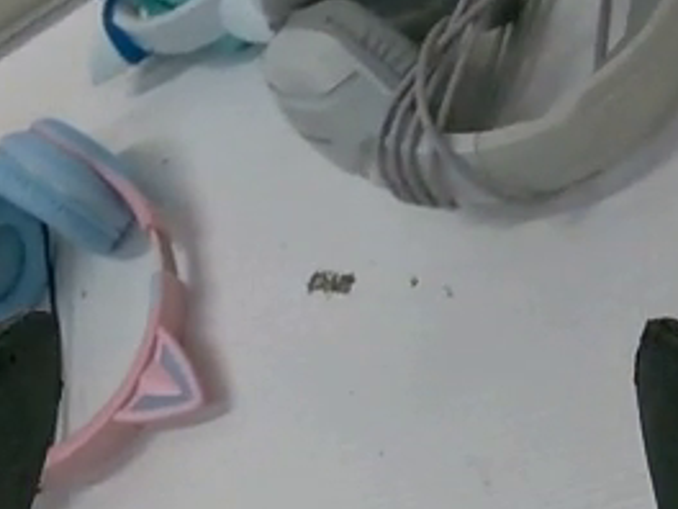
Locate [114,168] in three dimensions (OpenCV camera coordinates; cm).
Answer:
(-12.6, -4.9, 57.3)

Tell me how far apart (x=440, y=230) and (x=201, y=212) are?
0.165 m

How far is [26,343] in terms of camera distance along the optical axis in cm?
14.1

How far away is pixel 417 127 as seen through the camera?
41.1 cm

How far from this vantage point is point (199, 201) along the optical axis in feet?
1.900

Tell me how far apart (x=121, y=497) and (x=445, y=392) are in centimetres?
19.3

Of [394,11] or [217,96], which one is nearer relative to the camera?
[394,11]

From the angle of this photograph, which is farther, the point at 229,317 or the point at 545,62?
the point at 229,317

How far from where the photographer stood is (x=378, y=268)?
48.4cm

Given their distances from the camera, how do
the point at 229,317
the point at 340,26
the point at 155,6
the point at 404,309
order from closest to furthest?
the point at 340,26, the point at 404,309, the point at 229,317, the point at 155,6

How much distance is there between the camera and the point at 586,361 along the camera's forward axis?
401 millimetres

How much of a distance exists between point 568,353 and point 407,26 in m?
0.186

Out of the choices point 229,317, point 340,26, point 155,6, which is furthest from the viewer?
point 155,6

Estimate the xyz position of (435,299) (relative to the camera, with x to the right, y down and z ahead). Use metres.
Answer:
(0.044, 0.020, 0.457)

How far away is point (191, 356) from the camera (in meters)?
0.537

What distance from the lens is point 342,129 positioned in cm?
43.0

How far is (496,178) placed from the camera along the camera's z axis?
1.331 feet

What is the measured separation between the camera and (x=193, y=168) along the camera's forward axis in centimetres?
59.4

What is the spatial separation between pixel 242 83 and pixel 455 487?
0.288 m

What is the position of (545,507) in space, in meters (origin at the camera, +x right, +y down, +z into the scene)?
(0.080, 0.097, 0.389)

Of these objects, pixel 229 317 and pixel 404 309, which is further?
pixel 229 317

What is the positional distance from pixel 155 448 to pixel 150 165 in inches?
7.11

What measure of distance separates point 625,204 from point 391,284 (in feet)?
0.382
